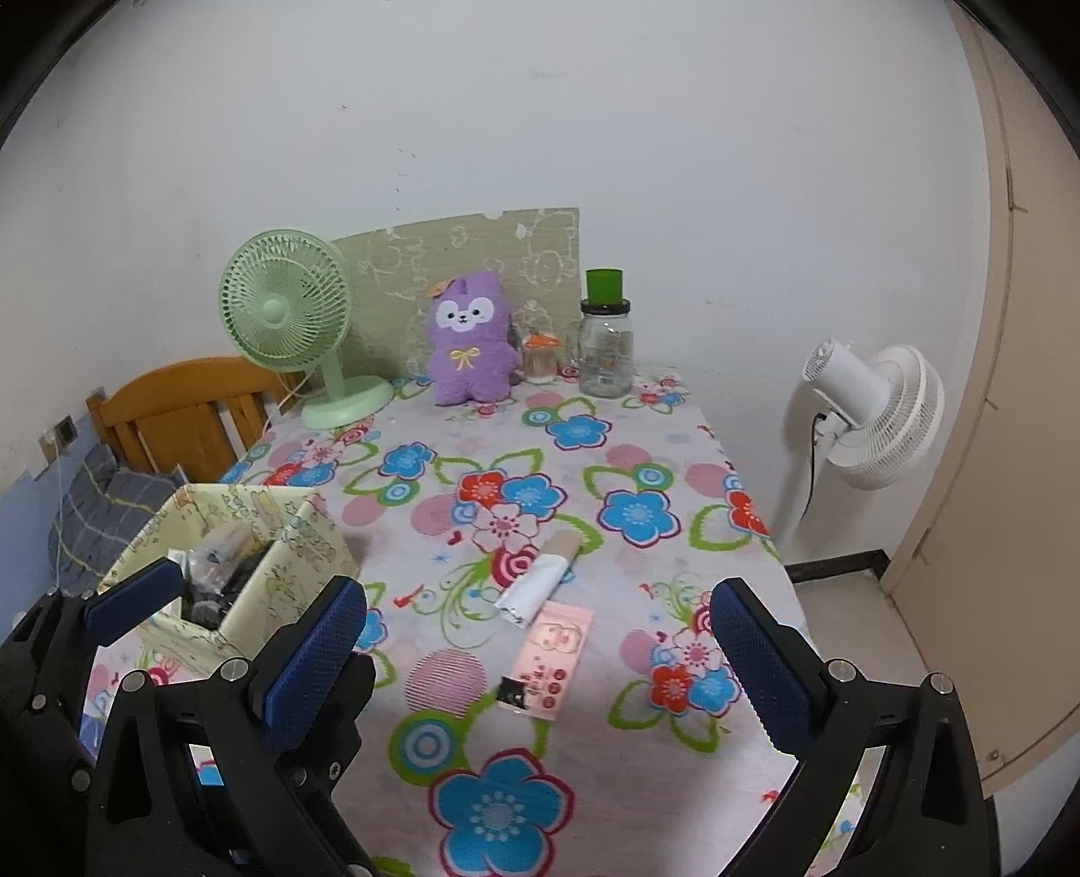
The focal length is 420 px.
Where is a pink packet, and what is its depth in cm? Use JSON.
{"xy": [534, 689], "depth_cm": 24.6}
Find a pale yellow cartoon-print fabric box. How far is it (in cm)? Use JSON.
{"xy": [309, 552], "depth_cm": 27.3}
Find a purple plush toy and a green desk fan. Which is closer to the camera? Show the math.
Purple plush toy: pixel (470, 363), depth: about 59.4 cm
Green desk fan: pixel (287, 293), depth: about 44.8 cm
Comparison: 44.8 < 59.4
Answer: green desk fan
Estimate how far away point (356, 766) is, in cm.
19.9
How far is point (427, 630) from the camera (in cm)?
29.6
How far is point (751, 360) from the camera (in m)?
0.708
